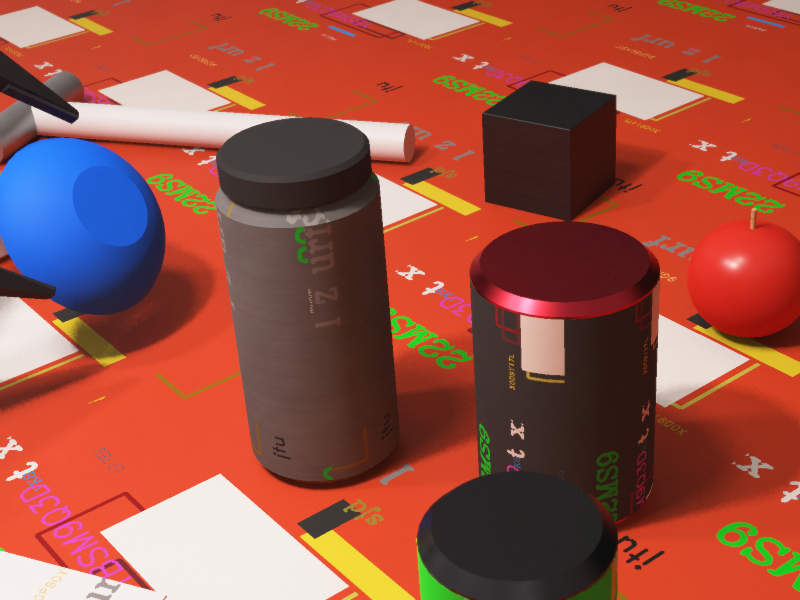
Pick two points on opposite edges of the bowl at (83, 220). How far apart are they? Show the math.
Actual size ≈ 8.8 cm
Edges: (83, 140), (83, 312)
Size in pixels = 312 − 140 = 172 px
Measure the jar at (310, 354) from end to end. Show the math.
Actual size ≈ 15.7 cm
Edges: (291, 118), (321, 482)
Size in pixels = √((321 − 291)² + (482 − 118)²) = 365 px
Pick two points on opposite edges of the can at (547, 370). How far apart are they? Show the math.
Actual size ≈ 7.1 cm
Edges: (474, 368), (656, 374)
Size in pixels = √((656 − 474)² + (374 − 368)²) = 182 px
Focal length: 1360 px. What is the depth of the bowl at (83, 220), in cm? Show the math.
Distance from the camera = focal length × actual size / size in pixels = 1360 × 8.8 / 172 = 69.6 cm
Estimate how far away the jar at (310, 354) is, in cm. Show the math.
Distance from the camera = focal length × actual size / size in pixels = 1360 × 15.7 / 365 = 58.5 cm
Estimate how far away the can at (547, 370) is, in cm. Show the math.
Distance from the camera = focal length × actual size / size in pixels = 1360 × 7.1 / 182 = 53.1 cm
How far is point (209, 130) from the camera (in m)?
0.907
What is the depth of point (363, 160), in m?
0.535
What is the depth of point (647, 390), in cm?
53.4
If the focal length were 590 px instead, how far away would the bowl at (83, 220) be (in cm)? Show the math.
Distance from the camera = focal length × actual size / size in pixels = 590 × 8.8 / 172 = 30.2 cm
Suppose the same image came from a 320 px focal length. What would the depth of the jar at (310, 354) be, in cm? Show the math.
Distance from the camera = focal length × actual size / size in pixels = 320 × 15.7 / 365 = 13.8 cm
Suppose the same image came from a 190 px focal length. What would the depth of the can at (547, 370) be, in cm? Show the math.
Distance from the camera = focal length × actual size / size in pixels = 190 × 7.1 / 182 = 7.4 cm
